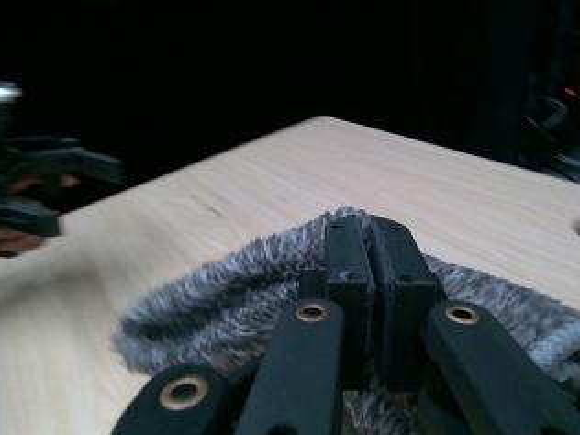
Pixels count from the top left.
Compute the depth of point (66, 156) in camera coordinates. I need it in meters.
0.396 m
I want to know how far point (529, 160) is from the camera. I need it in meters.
1.669 m
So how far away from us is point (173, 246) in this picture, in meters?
0.487 m
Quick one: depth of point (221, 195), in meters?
0.582 m
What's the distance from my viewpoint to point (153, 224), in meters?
0.542 m
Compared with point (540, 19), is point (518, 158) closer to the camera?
no
